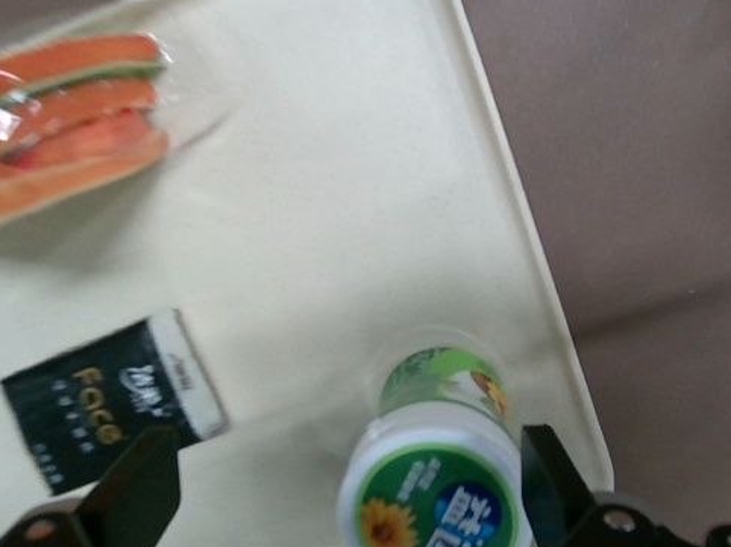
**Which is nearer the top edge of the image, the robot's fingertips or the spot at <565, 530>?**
the robot's fingertips

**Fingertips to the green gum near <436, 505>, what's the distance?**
approx 2.9cm

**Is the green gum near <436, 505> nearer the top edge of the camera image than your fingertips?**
no

